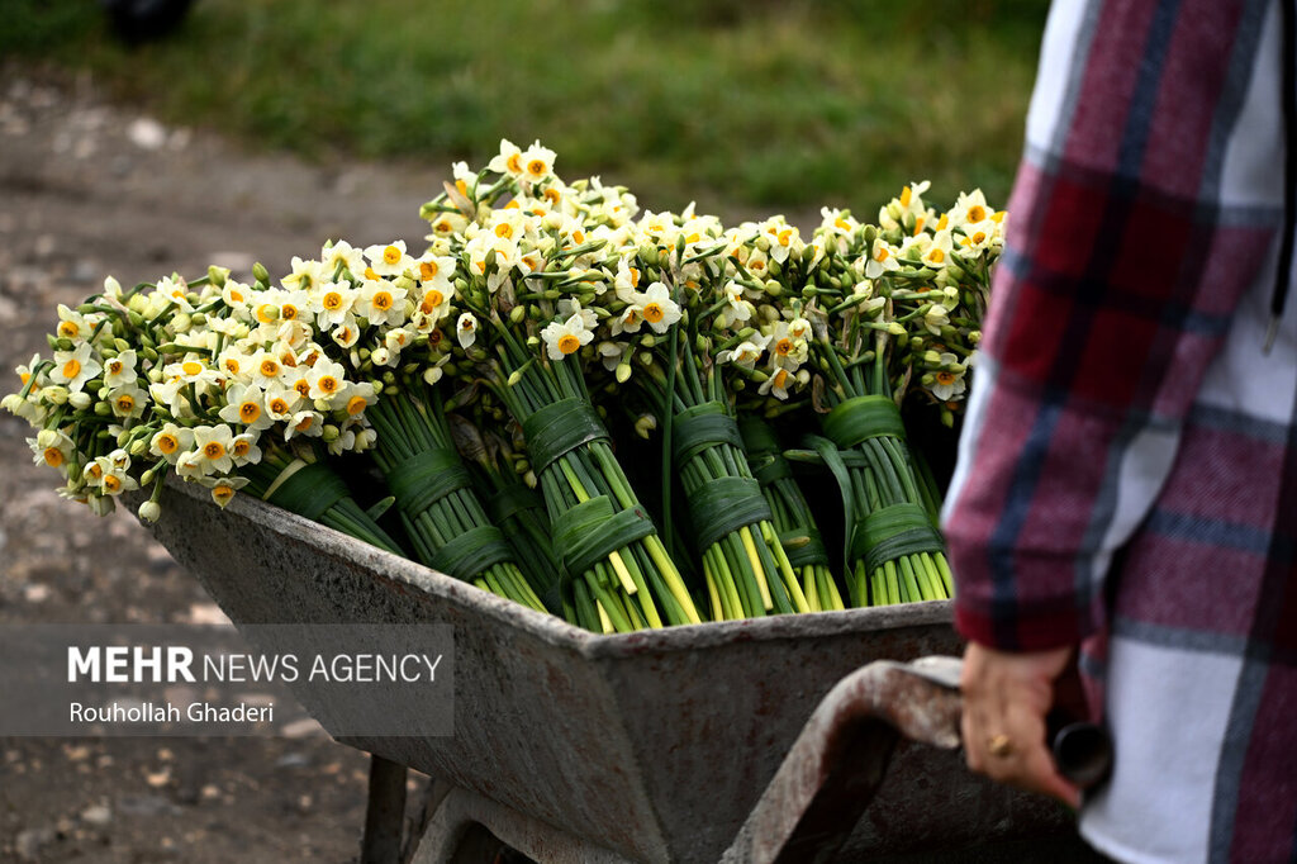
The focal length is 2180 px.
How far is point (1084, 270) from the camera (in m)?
1.21
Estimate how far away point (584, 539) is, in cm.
171.1
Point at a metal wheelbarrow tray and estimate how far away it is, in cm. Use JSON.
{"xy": [606, 697], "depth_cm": 154.6}
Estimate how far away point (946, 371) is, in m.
1.89
